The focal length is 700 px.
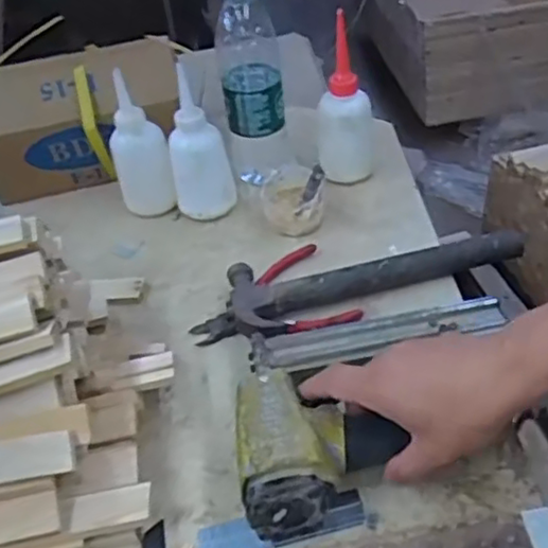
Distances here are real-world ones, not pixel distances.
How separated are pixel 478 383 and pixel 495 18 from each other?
1.578m

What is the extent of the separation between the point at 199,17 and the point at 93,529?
1344mm

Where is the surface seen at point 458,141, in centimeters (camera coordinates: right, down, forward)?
(53.1, -38.2, 200.1)

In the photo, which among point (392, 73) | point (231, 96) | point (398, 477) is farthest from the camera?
point (392, 73)

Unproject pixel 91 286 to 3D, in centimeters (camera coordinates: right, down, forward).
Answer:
(-17.8, 1.2, 69.9)

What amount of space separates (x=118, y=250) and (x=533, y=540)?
48.0 cm

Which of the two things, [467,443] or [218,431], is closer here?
[467,443]

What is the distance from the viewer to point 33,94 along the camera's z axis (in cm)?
77.3

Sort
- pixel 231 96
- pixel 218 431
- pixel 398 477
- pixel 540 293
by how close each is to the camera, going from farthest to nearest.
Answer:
pixel 540 293 > pixel 231 96 > pixel 218 431 > pixel 398 477

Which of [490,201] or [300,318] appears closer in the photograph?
[300,318]

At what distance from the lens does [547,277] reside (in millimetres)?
1313

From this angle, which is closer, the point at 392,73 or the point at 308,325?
the point at 308,325

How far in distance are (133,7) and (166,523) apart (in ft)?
6.019

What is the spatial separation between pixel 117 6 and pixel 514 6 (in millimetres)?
1107

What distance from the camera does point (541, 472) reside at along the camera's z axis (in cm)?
111.9

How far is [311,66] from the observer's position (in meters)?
1.083

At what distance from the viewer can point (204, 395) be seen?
585 mm

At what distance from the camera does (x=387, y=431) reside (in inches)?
18.72

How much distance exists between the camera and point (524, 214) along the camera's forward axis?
1348 millimetres

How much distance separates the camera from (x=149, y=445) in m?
0.558

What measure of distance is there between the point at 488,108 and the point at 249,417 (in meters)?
1.681

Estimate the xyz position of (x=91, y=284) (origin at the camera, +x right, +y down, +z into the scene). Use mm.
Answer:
(-178, 10, 701)

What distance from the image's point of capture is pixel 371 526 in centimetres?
48.3
